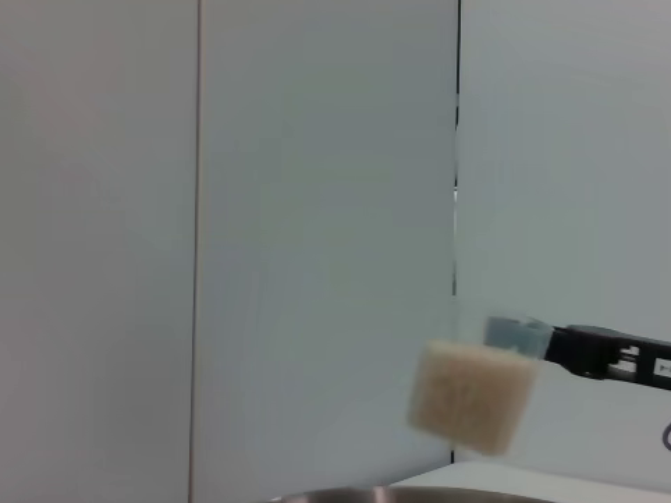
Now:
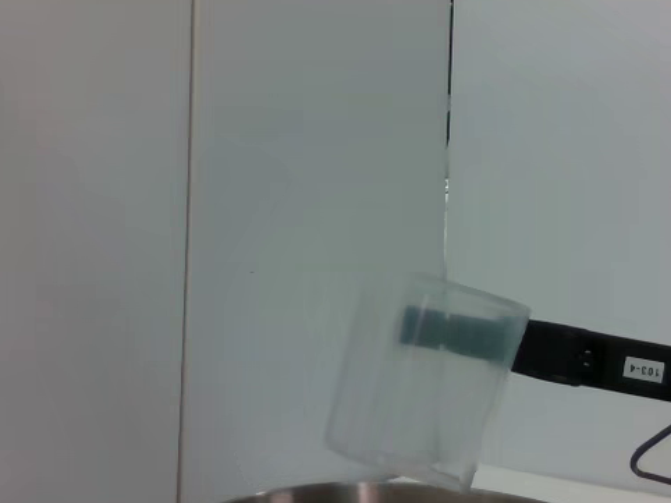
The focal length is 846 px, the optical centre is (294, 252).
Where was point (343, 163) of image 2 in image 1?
[351, 163]
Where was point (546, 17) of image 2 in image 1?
[554, 13]
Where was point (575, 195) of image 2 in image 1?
[586, 193]
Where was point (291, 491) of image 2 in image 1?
[307, 496]
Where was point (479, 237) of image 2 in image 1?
[489, 236]
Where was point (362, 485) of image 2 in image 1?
[378, 490]
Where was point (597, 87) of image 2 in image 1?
[607, 83]
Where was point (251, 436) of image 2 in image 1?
[262, 439]
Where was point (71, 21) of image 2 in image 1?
[78, 23]
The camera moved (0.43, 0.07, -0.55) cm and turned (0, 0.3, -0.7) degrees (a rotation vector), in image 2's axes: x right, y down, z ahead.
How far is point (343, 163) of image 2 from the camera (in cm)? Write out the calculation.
In image 1: (351, 163)
Lens distortion: small
With the camera's turn undone = (351, 163) rotated by (0, -0.3, 0.7) degrees = (348, 164)
Parallax in x = 348 - 343 = 5 px, too small to triangulate
Estimated depth ~ 80.9 cm
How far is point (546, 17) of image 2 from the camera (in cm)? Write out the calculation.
In image 1: (554, 13)
Lens distortion: small
With the camera's turn undone = (554, 13) rotated by (0, -0.3, 0.7) degrees = (552, 17)
Parallax in x = 552 - 546 = 6 px, too small to triangulate
Estimated depth ~ 89.6 cm
